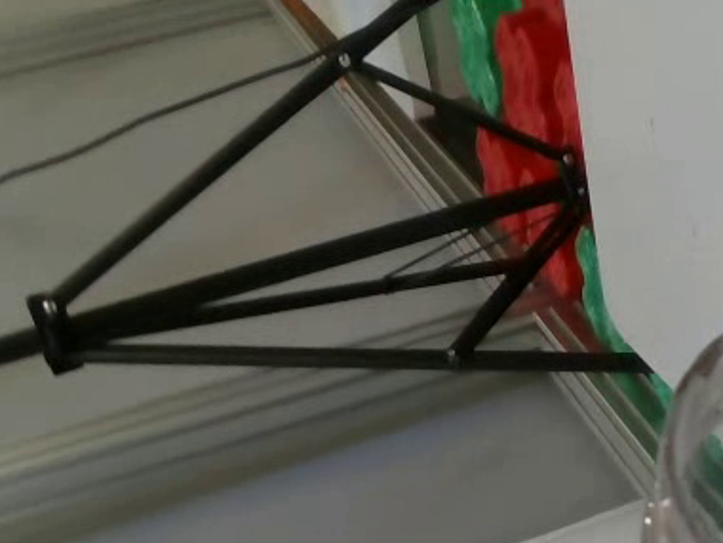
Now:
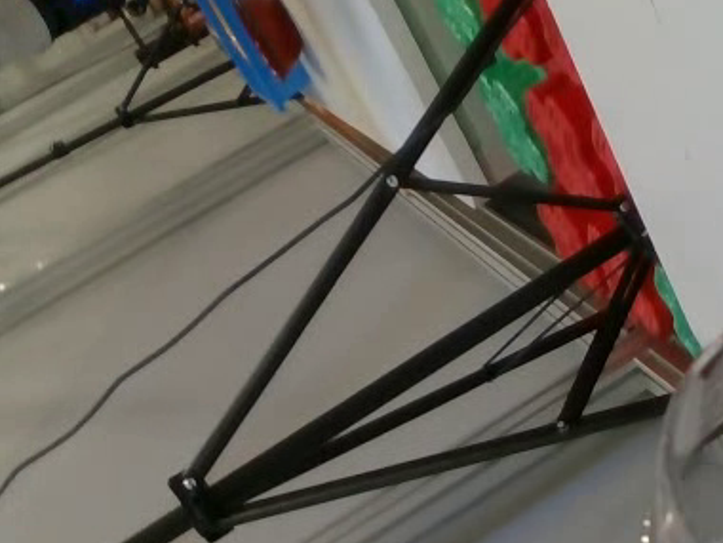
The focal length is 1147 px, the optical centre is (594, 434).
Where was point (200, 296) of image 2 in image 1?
[97, 129]
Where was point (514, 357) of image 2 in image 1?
[417, 277]
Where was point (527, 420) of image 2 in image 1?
[417, 342]
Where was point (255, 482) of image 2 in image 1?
[118, 326]
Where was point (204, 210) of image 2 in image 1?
[122, 44]
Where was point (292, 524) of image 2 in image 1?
[141, 383]
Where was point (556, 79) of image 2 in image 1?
[534, 12]
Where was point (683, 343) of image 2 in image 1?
[587, 311]
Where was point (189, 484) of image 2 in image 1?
[48, 308]
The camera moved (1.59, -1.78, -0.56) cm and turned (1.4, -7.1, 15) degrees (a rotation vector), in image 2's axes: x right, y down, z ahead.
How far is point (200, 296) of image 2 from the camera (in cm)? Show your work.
Match in image 1: (97, 129)
Lens distortion: small
Without the rotation = (97, 129) rotated by (-1.4, 7.1, -15) degrees = (204, 286)
Disparity in y = 286 - 296 = -10 px
Pixels from centre = 286 - 434 = -148 px
Depth = (focal length * move down - pixels from centre * move ahead) / disparity = (1147 * (-1.78) - (-148) * (-0.56)) / (-10) = (-2041.66 - 82.88) / (-10) = -2124.54 / (-10) = 212.5 cm
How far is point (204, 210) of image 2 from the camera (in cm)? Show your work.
Match in image 1: (122, 44)
Lens distortion: small
Without the rotation = (122, 44) rotated by (-1.4, 7.1, -15) degrees = (207, 202)
Disparity in y = 202 - 210 = -8 px, too small to triangulate
Depth by eye ≈ 249.0 cm
